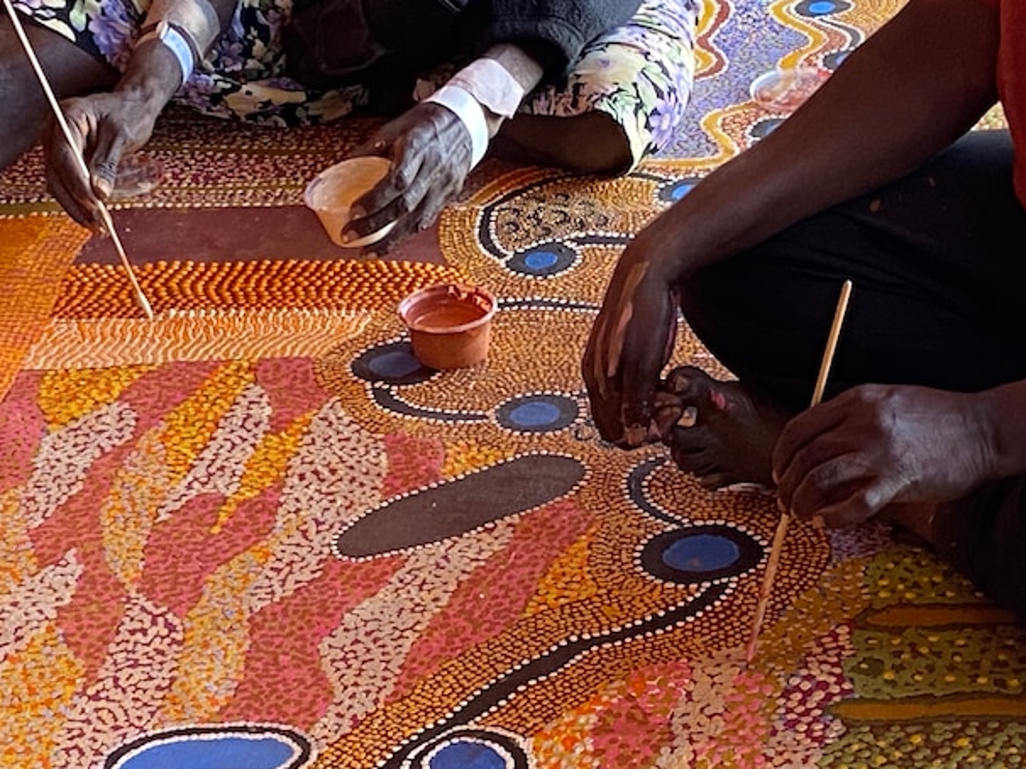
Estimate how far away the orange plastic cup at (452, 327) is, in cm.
218.0
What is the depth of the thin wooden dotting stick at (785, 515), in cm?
183.2
